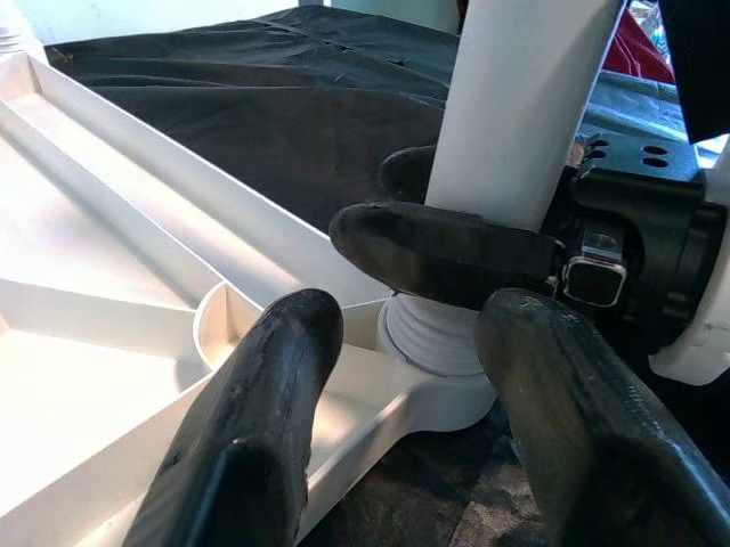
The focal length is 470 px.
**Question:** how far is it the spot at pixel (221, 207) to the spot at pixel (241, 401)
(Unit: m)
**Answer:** 0.213m

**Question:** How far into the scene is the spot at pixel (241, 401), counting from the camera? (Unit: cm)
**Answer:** 6.2cm

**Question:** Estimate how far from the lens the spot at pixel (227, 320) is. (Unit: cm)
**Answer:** 17.6cm

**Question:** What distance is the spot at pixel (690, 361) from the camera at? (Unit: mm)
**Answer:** 117mm

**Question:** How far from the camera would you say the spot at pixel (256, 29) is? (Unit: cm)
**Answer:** 70.9cm

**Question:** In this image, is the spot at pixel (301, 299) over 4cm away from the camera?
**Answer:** yes

